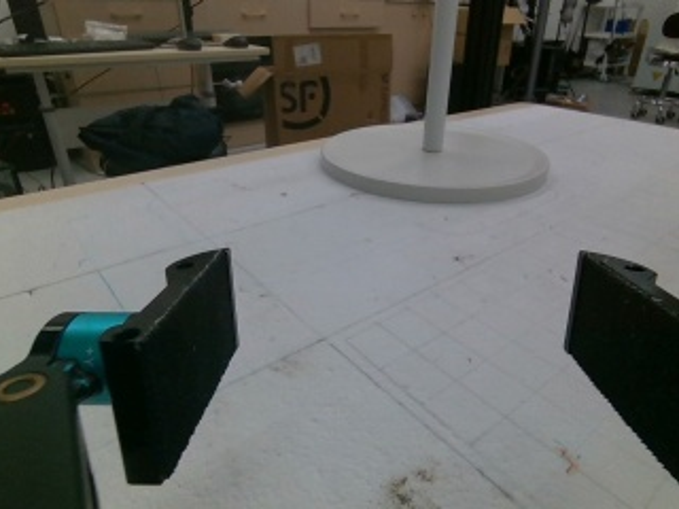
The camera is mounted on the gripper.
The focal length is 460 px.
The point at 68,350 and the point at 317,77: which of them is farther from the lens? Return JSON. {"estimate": "point at 317,77"}
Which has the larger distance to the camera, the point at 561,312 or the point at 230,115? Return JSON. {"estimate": "point at 230,115"}
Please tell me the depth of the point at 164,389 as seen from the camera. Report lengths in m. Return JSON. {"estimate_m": 0.075}
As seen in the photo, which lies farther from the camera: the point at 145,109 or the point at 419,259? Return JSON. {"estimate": "point at 145,109"}
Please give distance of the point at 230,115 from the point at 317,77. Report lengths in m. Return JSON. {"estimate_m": 0.596}
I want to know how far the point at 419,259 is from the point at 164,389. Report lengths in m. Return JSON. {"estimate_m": 0.216}
